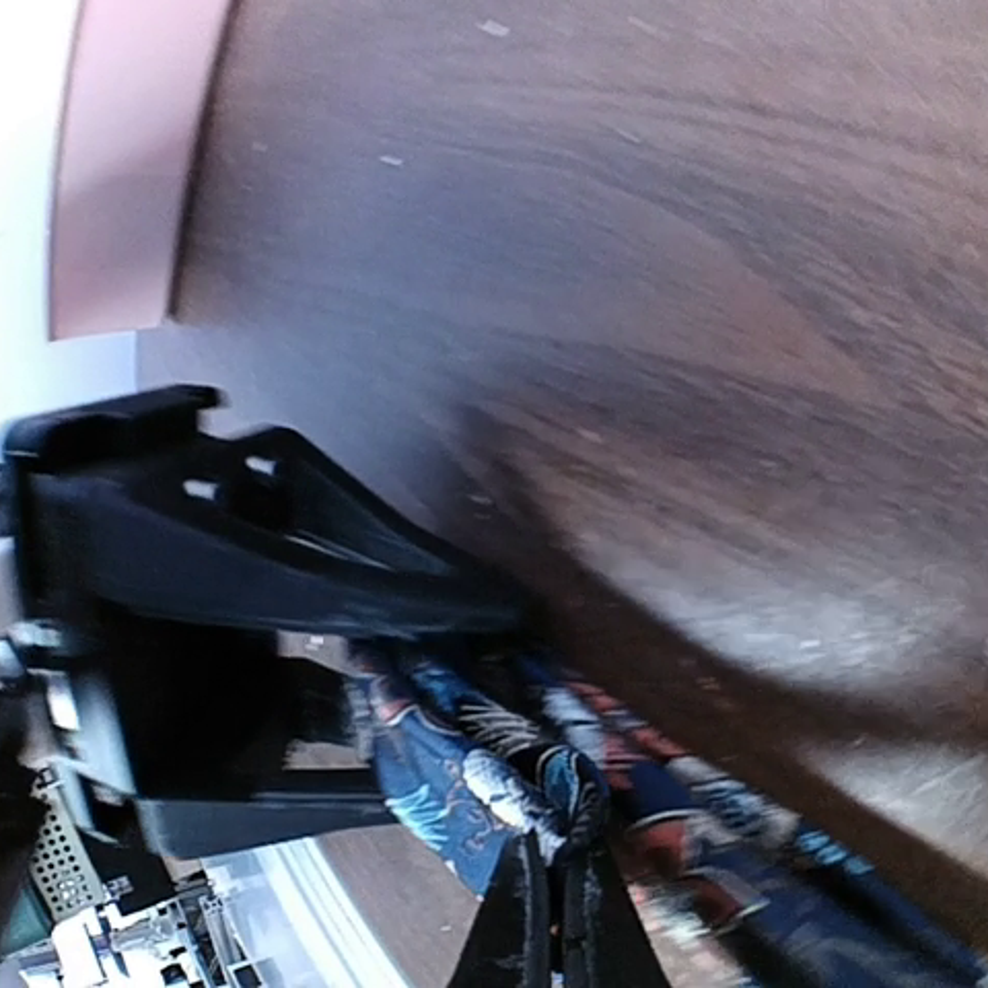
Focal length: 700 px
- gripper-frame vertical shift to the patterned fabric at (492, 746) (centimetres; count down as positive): -1
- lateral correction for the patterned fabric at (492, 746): left
